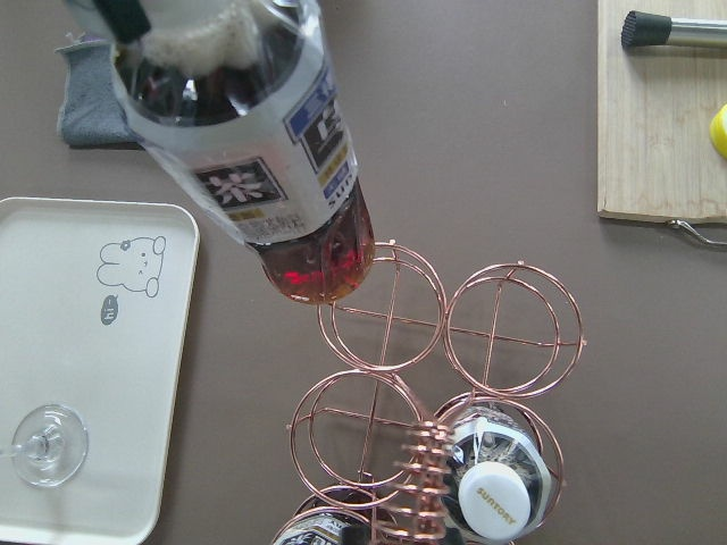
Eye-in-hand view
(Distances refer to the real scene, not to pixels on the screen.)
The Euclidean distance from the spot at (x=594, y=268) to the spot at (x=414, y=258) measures 6.4 inches.
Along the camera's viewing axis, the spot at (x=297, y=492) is 17.6 inches out.
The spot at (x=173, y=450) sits 18.1 inches from the camera.
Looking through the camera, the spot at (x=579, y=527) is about 16.8 inches away.
